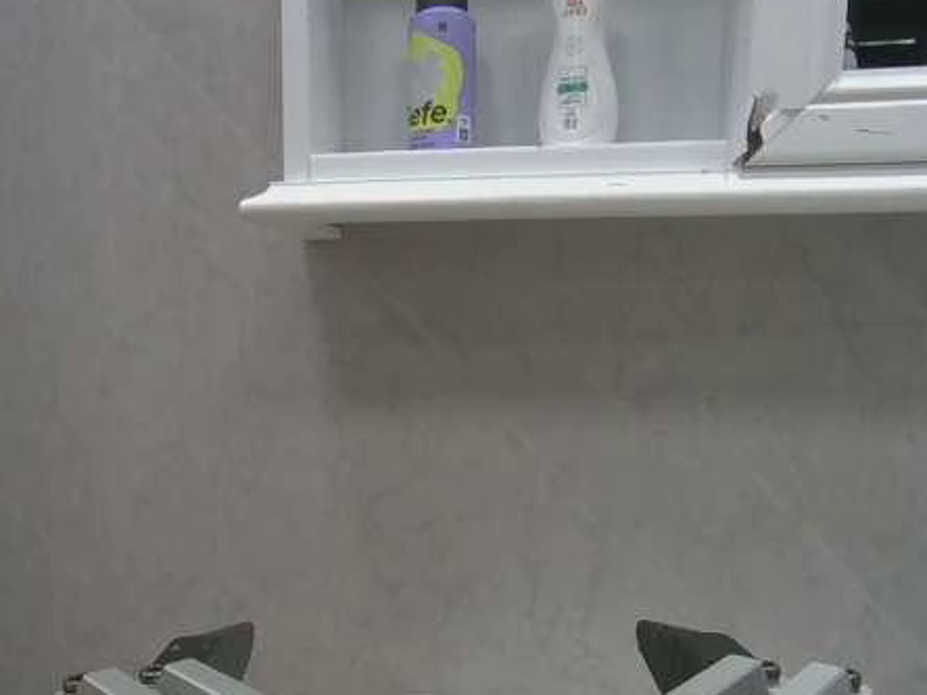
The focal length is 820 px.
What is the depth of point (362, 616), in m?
0.66
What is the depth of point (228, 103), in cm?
61.4
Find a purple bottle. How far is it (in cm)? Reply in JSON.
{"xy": [439, 103], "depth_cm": 51.9}
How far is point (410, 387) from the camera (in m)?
0.62
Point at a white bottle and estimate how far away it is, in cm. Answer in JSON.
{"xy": [579, 99], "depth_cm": 49.7}
